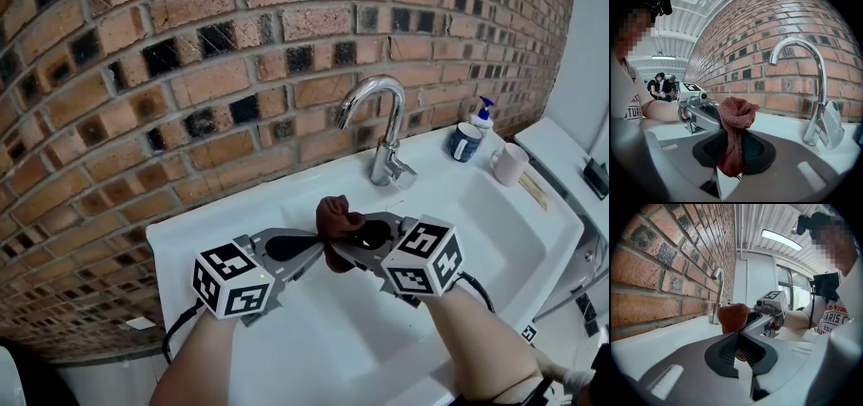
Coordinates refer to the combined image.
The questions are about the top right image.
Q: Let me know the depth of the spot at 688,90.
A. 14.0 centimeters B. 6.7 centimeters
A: A.
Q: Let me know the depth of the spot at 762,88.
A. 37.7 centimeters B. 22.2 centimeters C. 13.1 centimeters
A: B.
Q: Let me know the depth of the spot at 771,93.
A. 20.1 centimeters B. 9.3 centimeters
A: A.
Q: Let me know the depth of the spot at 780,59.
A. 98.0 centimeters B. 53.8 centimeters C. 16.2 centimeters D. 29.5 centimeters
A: C.
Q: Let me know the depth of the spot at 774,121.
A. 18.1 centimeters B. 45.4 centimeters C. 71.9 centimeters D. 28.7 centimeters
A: A.
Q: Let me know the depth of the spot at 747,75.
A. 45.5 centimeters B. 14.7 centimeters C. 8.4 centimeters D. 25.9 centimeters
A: D.
